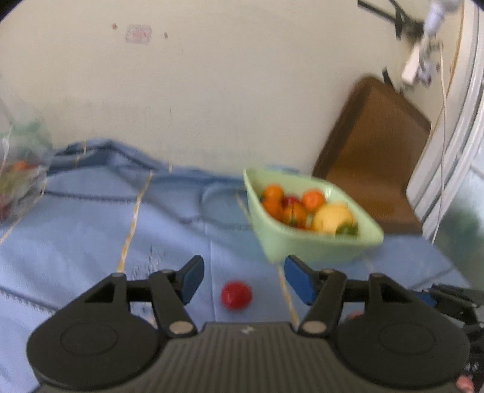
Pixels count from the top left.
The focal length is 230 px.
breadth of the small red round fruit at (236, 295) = 1.0 inches.
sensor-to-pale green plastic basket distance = 8.2 inches.
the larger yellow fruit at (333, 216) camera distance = 10.2 inches.
